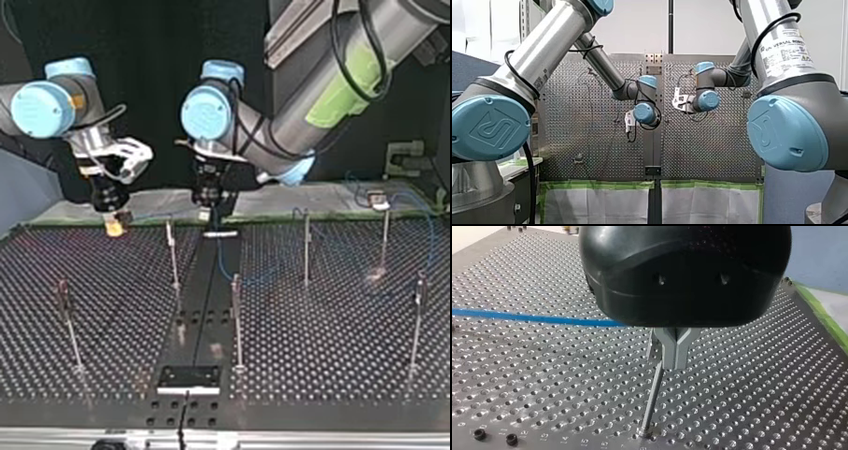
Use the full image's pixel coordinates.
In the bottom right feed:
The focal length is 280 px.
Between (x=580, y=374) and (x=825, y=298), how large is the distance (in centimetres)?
72.8

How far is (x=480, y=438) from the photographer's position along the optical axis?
269 mm

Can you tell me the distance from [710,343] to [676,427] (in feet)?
0.663

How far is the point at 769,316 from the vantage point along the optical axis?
0.619 meters

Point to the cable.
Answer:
(537,317)

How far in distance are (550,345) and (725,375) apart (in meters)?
0.256

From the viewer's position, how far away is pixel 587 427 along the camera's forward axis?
0.304 m

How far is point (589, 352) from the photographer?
40.5 cm

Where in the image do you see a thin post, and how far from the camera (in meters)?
(653,406), 0.288 meters

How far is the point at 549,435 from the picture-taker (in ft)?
0.943

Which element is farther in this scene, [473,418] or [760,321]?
[760,321]

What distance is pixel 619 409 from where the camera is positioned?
332 mm

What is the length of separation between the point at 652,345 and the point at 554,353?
0.203 metres

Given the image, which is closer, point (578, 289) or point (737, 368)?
point (737, 368)

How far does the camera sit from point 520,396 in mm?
322

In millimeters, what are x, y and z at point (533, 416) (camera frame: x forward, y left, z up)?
(304, 129, -75)

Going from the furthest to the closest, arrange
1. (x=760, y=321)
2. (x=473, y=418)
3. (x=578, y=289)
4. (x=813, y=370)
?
1. (x=760, y=321)
2. (x=578, y=289)
3. (x=813, y=370)
4. (x=473, y=418)

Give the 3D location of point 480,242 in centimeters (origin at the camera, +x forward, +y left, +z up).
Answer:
(64.2, 39.0, 23.6)

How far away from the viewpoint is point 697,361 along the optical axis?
43.4 centimetres
